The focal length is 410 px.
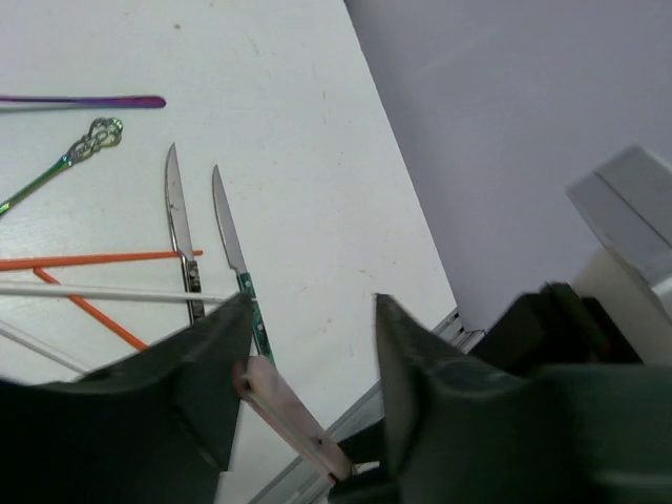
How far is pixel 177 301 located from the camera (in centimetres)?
37.6

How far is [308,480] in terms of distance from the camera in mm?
434

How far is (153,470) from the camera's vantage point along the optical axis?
0.069 meters

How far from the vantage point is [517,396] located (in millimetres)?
41

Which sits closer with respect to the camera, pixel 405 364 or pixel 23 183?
pixel 405 364

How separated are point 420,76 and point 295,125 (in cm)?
33.2

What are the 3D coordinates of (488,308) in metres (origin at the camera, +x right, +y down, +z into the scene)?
(0.307, 0.100, 0.785)

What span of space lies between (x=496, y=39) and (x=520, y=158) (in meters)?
0.196

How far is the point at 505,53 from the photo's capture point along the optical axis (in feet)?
2.164

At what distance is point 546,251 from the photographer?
697 mm

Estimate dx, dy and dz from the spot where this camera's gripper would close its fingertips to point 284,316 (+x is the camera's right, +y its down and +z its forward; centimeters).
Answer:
(-4.4, 5.1, 31.1)

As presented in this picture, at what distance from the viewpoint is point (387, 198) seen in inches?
26.68

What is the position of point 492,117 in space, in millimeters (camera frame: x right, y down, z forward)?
(281, -236, 696)

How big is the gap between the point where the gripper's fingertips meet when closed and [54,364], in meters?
0.250

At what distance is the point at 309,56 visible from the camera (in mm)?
615

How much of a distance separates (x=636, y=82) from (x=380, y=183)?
38.2 cm

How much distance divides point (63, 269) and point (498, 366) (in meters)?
0.313

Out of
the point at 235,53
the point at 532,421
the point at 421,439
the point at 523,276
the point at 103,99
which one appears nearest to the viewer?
the point at 532,421

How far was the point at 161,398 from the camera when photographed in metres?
0.068

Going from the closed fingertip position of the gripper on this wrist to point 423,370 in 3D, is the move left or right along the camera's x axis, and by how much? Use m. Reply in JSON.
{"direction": "right", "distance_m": 0.023}

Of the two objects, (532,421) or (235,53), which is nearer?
(532,421)

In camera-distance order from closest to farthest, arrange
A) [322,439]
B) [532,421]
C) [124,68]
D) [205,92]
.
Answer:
[532,421]
[322,439]
[124,68]
[205,92]

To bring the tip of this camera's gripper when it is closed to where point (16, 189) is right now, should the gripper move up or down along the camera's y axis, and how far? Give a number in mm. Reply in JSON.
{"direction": "up", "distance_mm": 66}

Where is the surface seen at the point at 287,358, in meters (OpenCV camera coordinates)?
(-0.044, 0.112, 0.450)

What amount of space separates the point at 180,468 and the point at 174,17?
50.1cm

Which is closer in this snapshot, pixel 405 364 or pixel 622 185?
pixel 405 364

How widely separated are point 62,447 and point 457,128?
0.780 m
